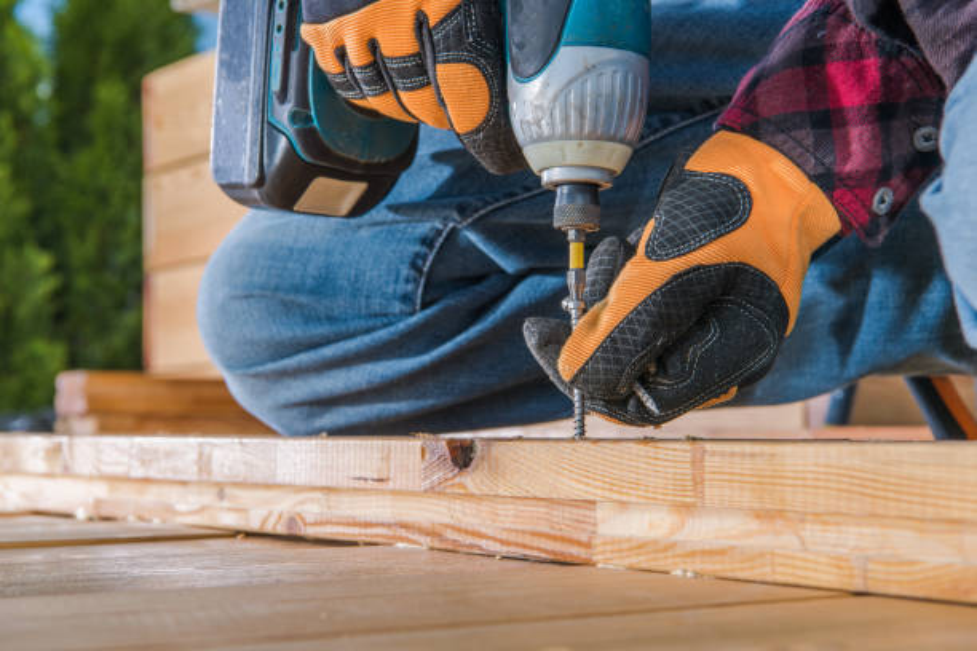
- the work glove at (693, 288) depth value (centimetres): 71.8
